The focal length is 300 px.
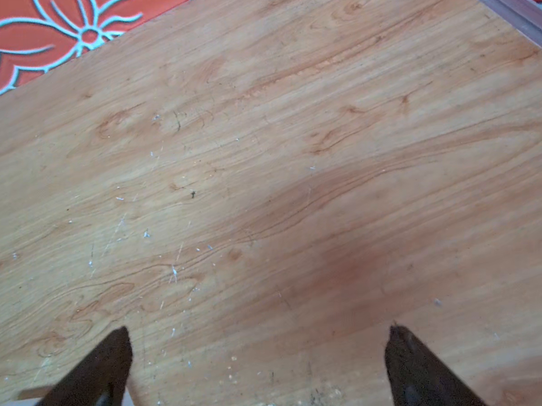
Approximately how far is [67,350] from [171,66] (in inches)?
10.52

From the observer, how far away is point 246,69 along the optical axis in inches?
11.60

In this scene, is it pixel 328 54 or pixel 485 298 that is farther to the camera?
pixel 328 54

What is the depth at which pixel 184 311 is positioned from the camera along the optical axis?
0.697 ft

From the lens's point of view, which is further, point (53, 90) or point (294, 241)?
point (53, 90)

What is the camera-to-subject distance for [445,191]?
0.657 feet

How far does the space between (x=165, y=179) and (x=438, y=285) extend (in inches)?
8.47

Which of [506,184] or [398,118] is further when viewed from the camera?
[398,118]

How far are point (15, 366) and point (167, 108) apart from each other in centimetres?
23.0

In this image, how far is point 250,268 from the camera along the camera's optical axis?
0.213 metres

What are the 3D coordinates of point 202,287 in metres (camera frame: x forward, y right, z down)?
(0.216, -0.048, 0.054)

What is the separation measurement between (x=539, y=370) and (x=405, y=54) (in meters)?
0.214

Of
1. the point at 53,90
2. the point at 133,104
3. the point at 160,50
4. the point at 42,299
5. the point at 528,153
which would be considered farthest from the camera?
the point at 53,90

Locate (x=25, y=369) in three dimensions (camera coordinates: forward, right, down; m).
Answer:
(0.225, -0.177, 0.112)

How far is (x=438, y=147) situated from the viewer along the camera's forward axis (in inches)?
8.39

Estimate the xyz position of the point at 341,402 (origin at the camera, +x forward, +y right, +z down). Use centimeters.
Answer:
(17.2, 3.6, 9.6)

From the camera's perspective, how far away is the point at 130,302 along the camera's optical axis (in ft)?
0.738

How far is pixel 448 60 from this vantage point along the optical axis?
0.238 meters

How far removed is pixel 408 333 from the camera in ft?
0.299

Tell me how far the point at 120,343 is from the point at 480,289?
179 millimetres

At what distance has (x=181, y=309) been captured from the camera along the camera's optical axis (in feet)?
0.700

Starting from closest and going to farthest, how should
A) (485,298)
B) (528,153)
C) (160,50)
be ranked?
(485,298) < (528,153) < (160,50)

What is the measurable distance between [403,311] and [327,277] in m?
0.044
